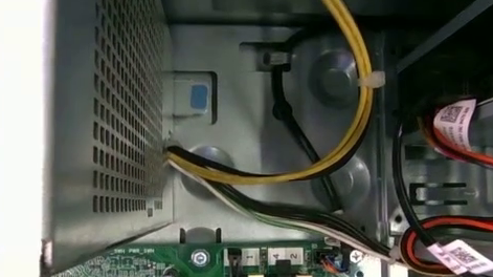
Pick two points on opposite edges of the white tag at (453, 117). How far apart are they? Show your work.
True size: about 1.4 cm
Edge pixels: (451, 142), (455, 103)
Apparent size = sqrt((455 - 451)^2 + (142 - 103)^2) = 39 px
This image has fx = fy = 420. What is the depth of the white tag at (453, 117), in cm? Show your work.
Depth = focal length * true size / apparent size = 420 * 1.4 / 39 = 15.1 cm
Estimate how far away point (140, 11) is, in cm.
11.8
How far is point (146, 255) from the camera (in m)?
0.19
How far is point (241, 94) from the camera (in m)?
0.21
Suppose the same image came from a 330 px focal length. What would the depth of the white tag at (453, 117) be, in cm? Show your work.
Depth = focal length * true size / apparent size = 330 * 1.4 / 39 = 11.8 cm
